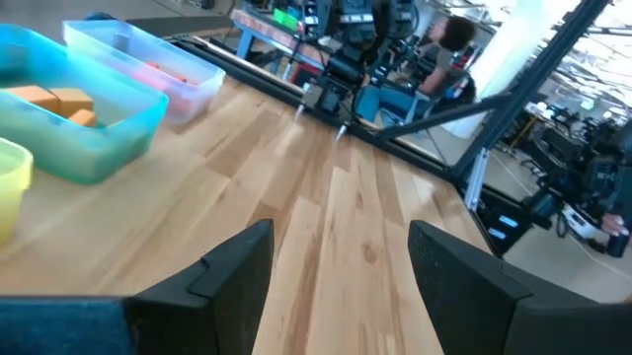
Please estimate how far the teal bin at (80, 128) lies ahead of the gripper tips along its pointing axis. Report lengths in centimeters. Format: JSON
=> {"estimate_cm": 15.6}
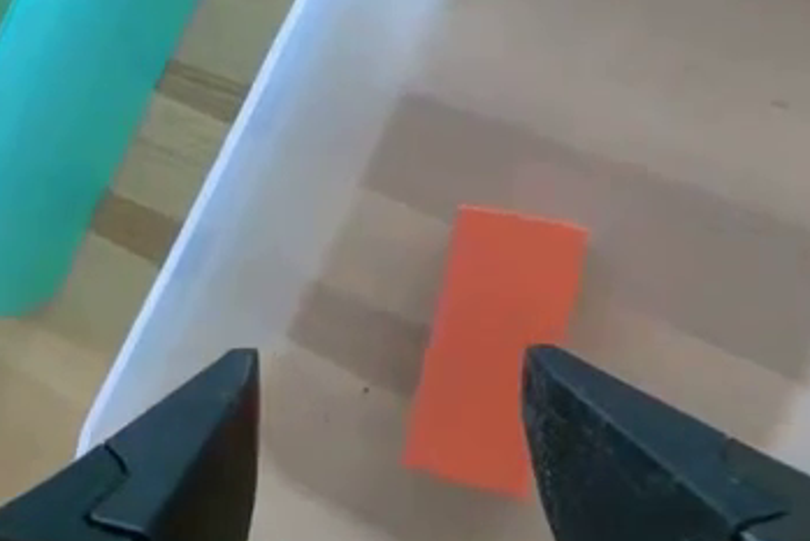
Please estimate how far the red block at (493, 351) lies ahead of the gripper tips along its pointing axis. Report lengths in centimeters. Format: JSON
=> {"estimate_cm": 5.5}
